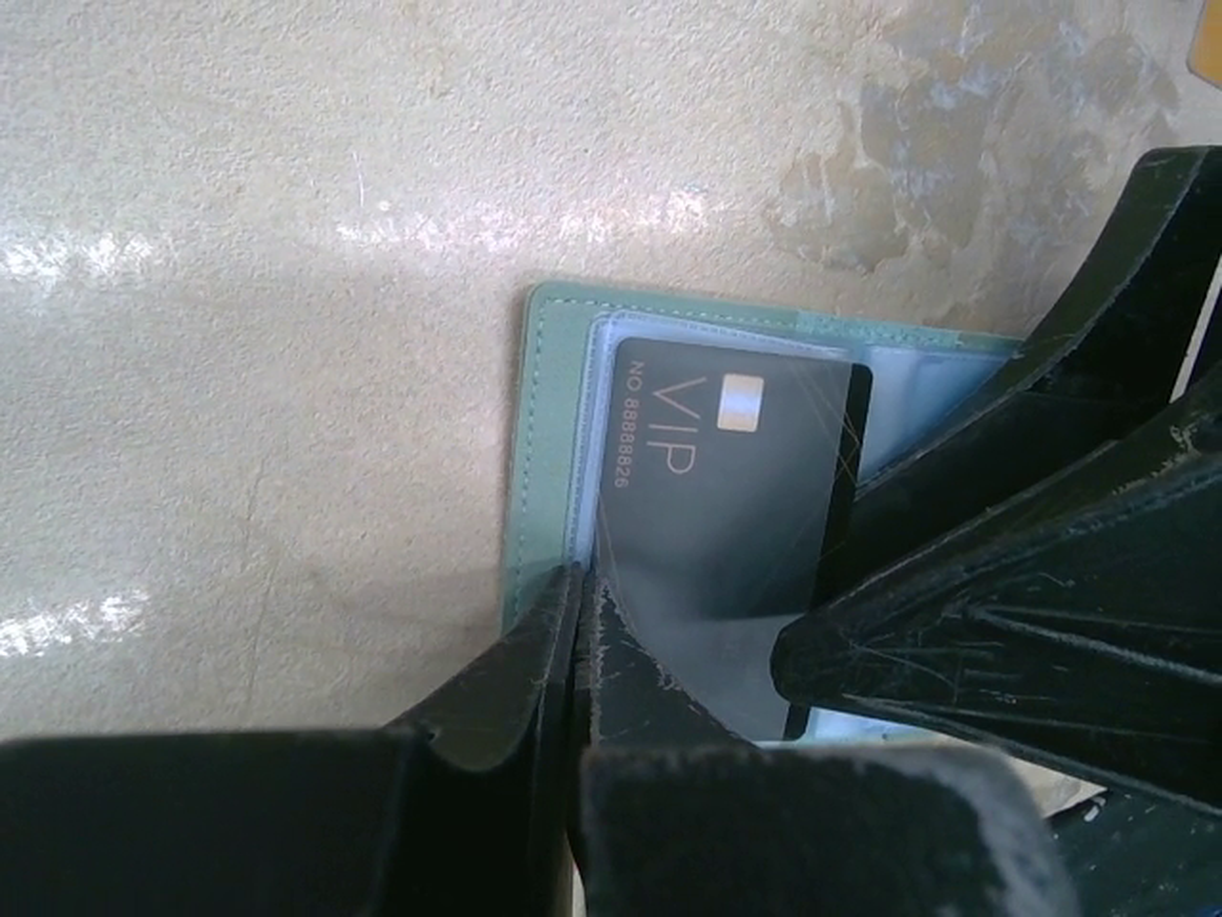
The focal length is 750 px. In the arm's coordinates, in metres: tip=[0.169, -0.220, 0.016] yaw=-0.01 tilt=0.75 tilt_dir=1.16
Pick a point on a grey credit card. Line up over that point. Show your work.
Grey credit card: at (732, 447)
Going straight down, the gripper lands at: (571, 576)
Offset right in the picture ≈ 0.031 m
Offset up in the picture ≈ 0.027 m
Picture right, in the arm's axes = (cos(yaw), sin(yaw)) = (cos(-0.01), sin(-0.01)) = (1.000, -0.010)
Picture up, in the arm's axes = (-sin(yaw), cos(yaw)) = (0.010, 1.000)
Move = offset right × picture right + offset up × picture up = 0.031 × (1.000, -0.010) + 0.027 × (0.010, 1.000) = (0.031, 0.027) m
New position = tip + move = (0.169, -0.220) + (0.031, 0.027) = (0.200, -0.193) m
Length of the move = √(0.031² + 0.027²) = 0.041 m
Lined up before the move (within 0.02 m)? 0.041 ≥ 0.02, so no
